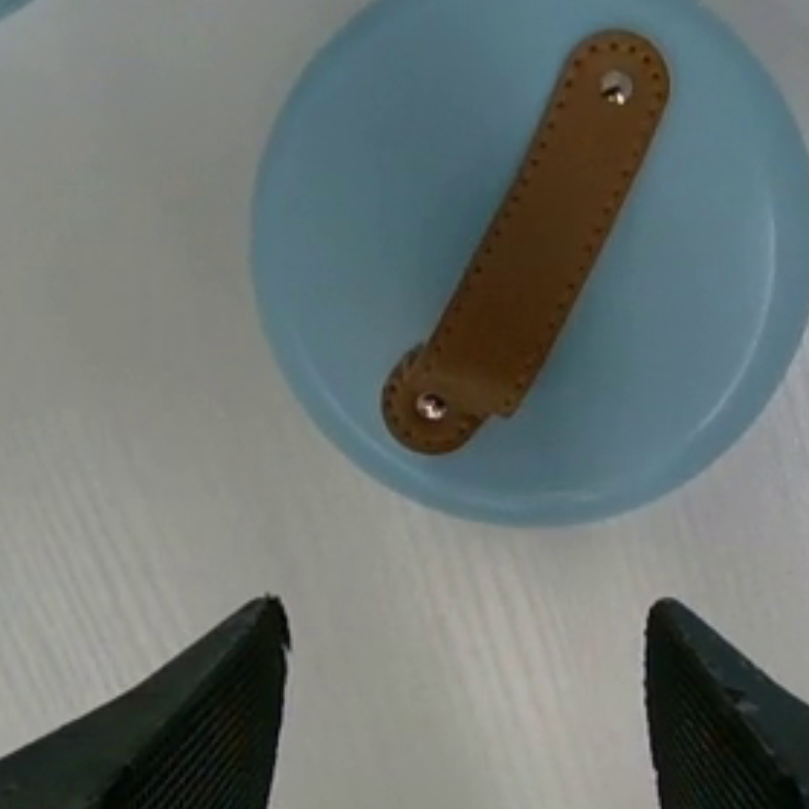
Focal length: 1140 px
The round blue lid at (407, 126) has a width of 10.2 centimeters.
